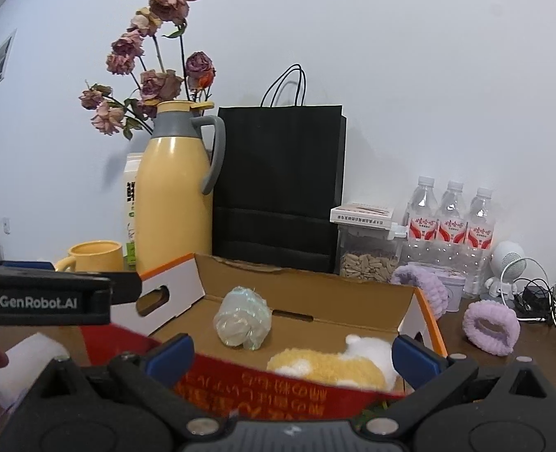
estimated depth of the spot at pixel (x=334, y=360) (cm): 22.0
the spot at pixel (x=550, y=174) depth from viewpoint (cm): 46.7
viewer distance to the spot at pixel (x=408, y=346) (cm): 11.1
